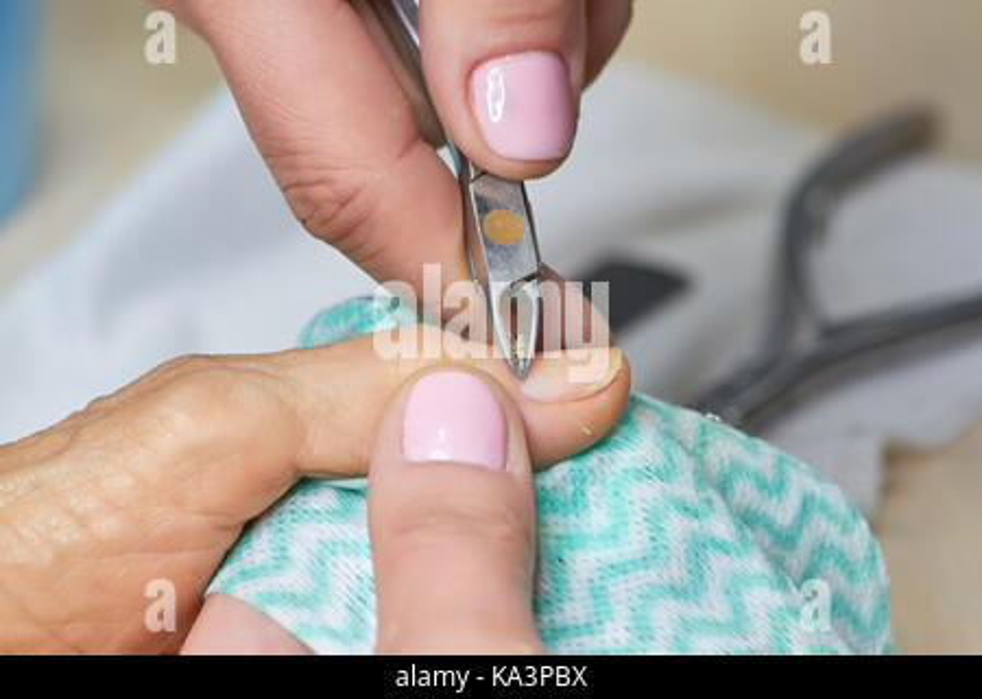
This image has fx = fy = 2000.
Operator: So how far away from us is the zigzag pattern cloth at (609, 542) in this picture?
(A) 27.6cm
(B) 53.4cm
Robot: A
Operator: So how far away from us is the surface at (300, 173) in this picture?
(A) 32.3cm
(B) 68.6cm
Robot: A
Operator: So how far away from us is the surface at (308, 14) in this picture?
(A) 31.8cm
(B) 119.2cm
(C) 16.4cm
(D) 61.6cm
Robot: A
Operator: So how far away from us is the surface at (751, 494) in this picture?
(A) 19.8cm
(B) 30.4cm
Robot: B
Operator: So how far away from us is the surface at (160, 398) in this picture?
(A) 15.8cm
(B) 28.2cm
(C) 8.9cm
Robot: B
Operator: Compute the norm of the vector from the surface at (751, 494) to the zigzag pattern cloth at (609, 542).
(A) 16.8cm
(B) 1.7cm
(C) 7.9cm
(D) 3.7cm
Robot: D
